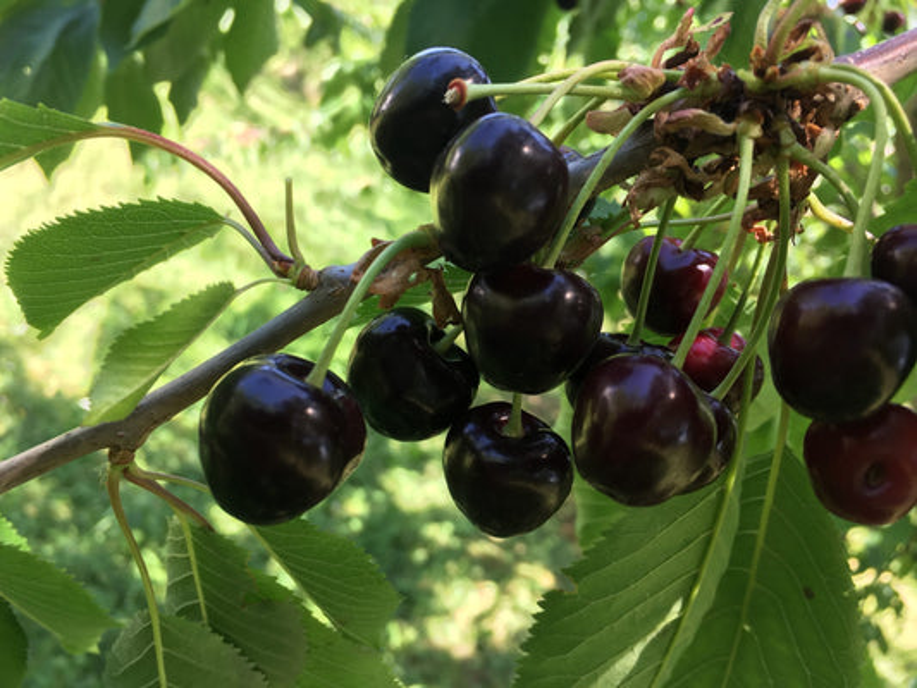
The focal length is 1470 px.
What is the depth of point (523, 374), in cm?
21.4
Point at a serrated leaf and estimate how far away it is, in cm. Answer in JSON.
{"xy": [236, 602], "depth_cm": 29.3}
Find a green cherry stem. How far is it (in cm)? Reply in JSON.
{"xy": [730, 238], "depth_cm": 21.3}
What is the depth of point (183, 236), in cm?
26.3
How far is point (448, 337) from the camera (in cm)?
23.4
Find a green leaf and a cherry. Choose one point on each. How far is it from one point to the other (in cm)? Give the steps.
Green leaf: pixel (152, 351), depth ≈ 23.2 cm
Cherry: pixel (277, 439), depth ≈ 21.1 cm
Difference across the image ≈ 2.6 cm
Depth difference = 23.2 - 21.1 = 2.1 cm
Total distance = √(difference across the image² + depth difference²) = √(2.6² + 2.1²) = 3.3 cm
